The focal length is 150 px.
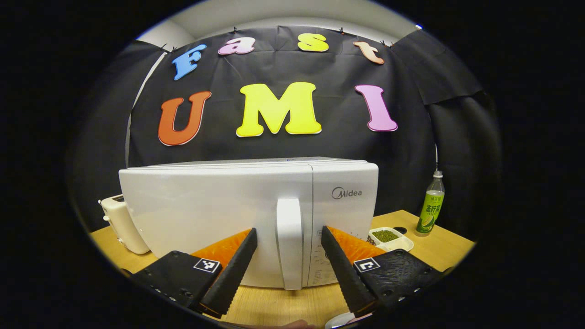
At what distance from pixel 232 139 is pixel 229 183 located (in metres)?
0.46

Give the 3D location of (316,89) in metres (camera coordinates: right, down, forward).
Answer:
(0.113, -0.377, 0.540)

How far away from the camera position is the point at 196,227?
0.416ft

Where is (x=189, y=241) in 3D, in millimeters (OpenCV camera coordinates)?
(-126, 106, 127)

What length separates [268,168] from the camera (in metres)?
0.13

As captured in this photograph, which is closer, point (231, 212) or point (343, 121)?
point (231, 212)

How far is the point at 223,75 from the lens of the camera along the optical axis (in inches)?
20.31

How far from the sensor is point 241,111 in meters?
0.53

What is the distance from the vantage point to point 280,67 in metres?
0.54

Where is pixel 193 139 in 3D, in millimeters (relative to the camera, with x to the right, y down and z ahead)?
(-402, -130, 505)

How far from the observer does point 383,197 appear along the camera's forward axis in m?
0.55

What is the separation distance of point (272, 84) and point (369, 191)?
613 mm

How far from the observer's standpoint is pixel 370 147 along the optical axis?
0.54 m

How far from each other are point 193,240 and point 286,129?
0.49m

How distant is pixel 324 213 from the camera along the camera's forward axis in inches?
5.15

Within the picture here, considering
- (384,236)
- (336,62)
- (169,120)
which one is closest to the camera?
(384,236)

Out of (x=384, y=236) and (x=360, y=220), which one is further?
(x=384, y=236)

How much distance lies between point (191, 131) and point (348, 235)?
2.158ft

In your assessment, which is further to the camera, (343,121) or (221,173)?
(343,121)

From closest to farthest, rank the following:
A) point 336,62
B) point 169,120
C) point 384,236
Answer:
point 384,236 < point 169,120 < point 336,62

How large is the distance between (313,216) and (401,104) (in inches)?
32.18

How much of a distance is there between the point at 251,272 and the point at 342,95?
70.3 centimetres

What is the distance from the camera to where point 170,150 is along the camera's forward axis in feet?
1.59
